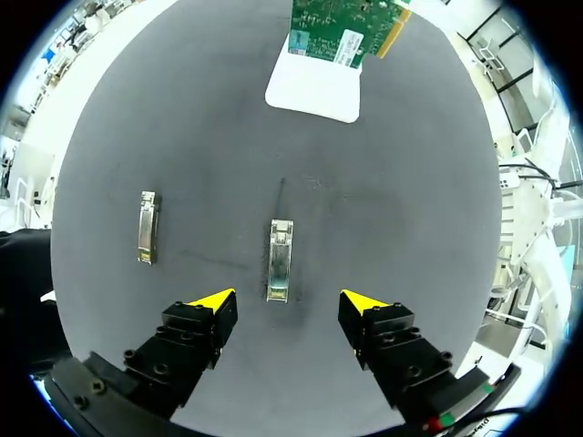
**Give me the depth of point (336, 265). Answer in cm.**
13.9 cm

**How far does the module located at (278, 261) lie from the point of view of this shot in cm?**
13.2 cm

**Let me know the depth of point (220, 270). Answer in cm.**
13.2 cm

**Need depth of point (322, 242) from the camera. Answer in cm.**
13.9 cm

